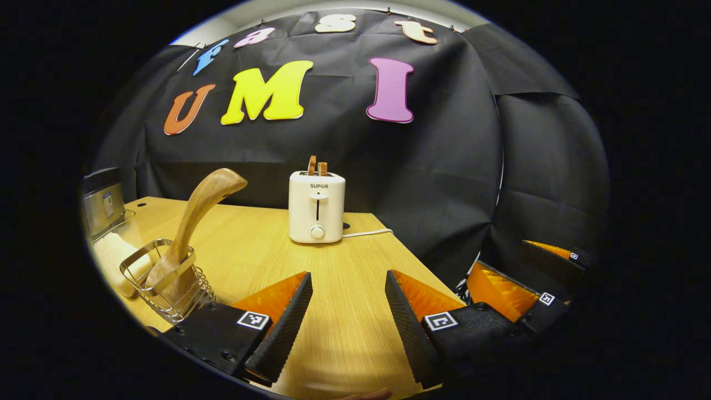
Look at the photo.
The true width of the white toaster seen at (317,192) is 12 cm.
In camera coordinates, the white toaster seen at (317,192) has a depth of 34 cm.
